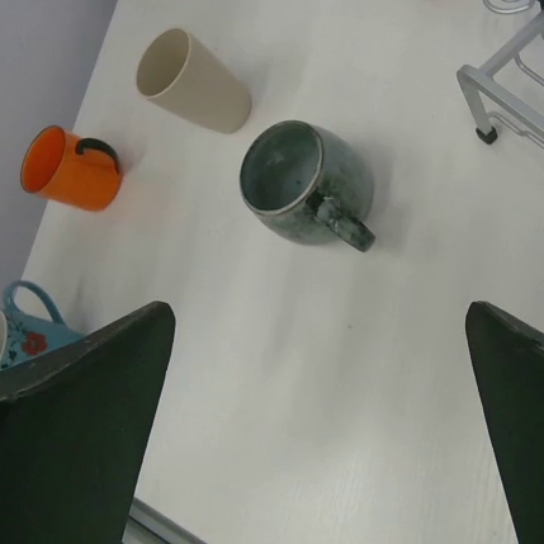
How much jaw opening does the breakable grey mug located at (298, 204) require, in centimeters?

11.0 cm

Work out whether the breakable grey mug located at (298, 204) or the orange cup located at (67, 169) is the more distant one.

the orange cup

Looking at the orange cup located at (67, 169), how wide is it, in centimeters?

11.6 cm

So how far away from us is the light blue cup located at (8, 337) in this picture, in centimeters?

51.1 cm

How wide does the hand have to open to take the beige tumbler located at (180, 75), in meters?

0.069 m

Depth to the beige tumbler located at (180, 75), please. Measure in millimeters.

459 mm

